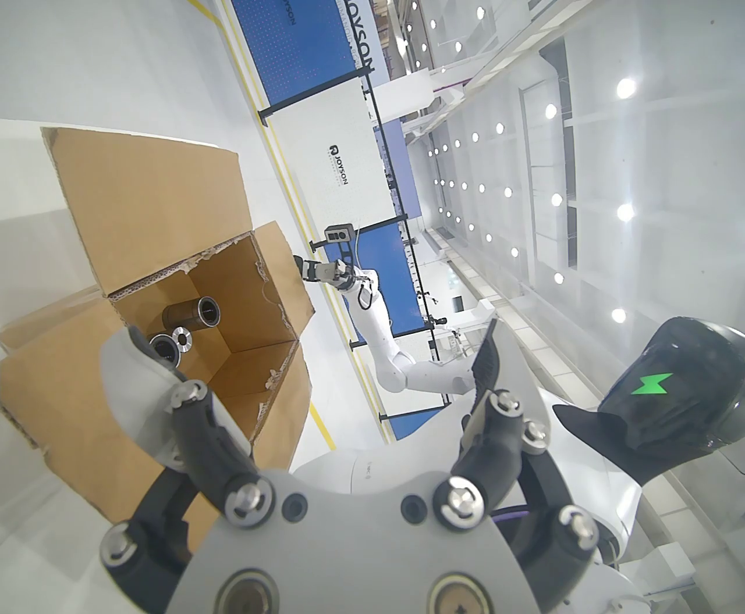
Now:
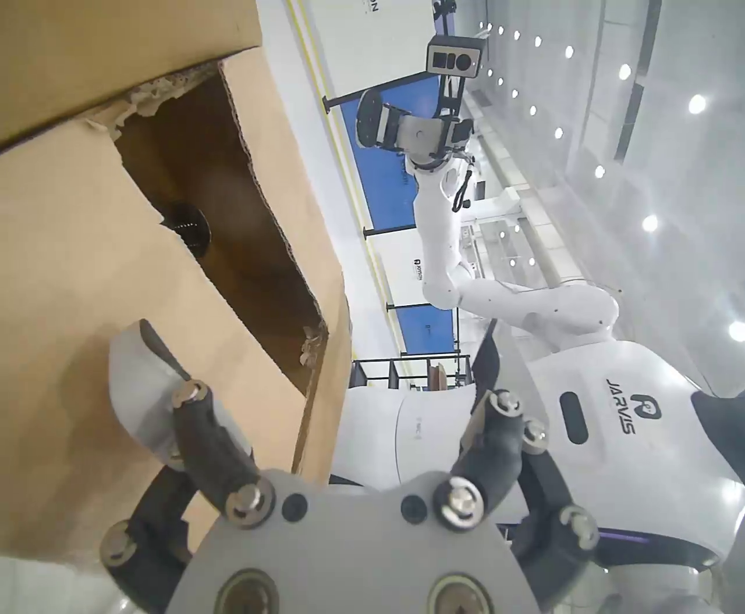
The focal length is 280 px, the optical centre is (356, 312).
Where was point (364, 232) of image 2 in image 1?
[350, 345]
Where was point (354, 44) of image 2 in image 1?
[336, 205]
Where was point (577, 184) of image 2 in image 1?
[543, 291]
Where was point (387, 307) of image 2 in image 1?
[380, 417]
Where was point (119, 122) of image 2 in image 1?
[197, 260]
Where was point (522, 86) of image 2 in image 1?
[476, 221]
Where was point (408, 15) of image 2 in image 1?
[374, 185]
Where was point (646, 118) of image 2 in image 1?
[584, 231]
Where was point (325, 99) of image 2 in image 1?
[311, 242]
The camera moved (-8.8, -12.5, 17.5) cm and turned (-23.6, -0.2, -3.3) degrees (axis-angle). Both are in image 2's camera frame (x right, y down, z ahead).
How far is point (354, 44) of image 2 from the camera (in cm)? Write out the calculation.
In image 1: (336, 205)
Lens distortion: too large to triangulate
Depth ≈ 212.4 cm
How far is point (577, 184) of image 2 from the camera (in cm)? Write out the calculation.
In image 1: (543, 291)
Lens distortion: too large to triangulate
Depth ≈ 538.1 cm
